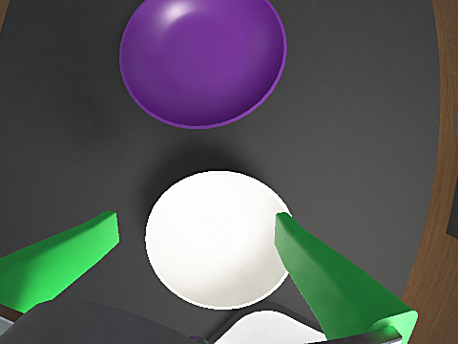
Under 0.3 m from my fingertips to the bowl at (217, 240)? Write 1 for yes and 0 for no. 1
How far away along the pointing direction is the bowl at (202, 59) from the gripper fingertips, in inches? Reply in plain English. Ignoring sideways offset, the bowl at (202, 59) is ahead of the fingertips along the gripper's pointing direction by 4.8 in.
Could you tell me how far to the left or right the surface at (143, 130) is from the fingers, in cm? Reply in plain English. The lateral offset of the surface at (143, 130) from the gripper fingertips is 7.4 cm to the left.
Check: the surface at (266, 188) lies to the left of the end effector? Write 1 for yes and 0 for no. 0
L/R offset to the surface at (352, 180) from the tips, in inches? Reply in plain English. Compared with the fingertips, the surface at (352, 180) sits off to the side by 6.5 in to the right.
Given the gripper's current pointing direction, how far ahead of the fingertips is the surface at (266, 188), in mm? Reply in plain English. Along the gripper's pointing direction, the surface at (266, 188) lies ahead of the fingertips by 65 mm.
